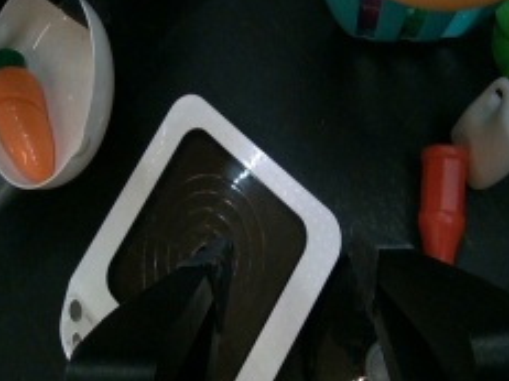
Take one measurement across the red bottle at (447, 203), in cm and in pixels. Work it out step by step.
True span ≈ 2.7 cm
Edge pixels: (422, 202), (463, 204)
Span in the image = √((463 − 422)² + (204 − 202)²) = 41 px
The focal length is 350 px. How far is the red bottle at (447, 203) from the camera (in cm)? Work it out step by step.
Distance = focal length × true span ÷ span in the image = 350 × 2.7 ÷ 41 = 23.0 cm
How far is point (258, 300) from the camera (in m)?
0.236
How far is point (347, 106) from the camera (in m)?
0.291
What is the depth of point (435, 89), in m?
0.281
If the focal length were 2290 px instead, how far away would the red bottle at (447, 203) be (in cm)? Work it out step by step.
Distance = focal length × true span ÷ span in the image = 2290 × 2.7 ÷ 41 = 150.8 cm
